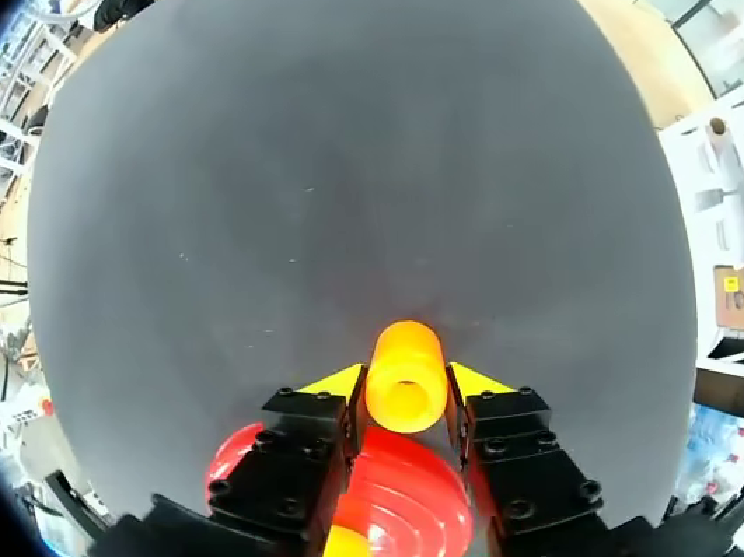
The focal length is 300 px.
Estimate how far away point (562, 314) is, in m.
0.15
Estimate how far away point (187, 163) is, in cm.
13.5
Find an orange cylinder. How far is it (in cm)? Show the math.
Position in the image: (405, 354)
Edge pixels: (367, 377), (446, 377)
Size in the image = 446 - 367 = 79 px
True size ≈ 2.7 cm
Distance = focal length · true size / size in the image = 300 · 2.7 / 79 = 10.3 cm
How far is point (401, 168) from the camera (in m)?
0.15
